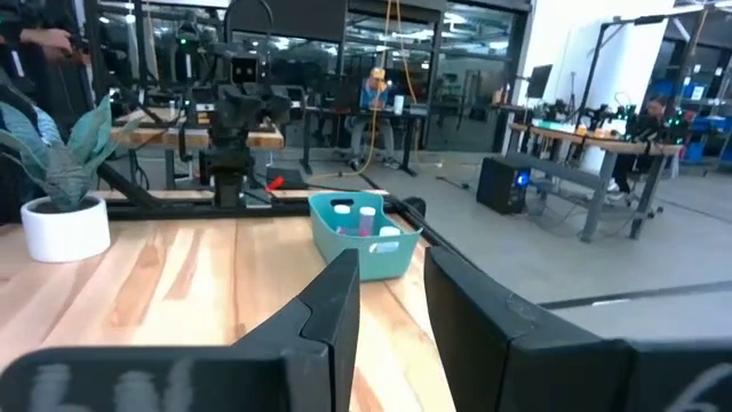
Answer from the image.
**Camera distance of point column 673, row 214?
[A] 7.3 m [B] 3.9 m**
[B] 3.9 m

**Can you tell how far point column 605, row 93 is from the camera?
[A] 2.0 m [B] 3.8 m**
[B] 3.8 m

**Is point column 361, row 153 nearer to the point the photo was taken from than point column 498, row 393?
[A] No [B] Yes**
[A] No

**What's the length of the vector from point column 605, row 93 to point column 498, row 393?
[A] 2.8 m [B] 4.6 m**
[B] 4.6 m

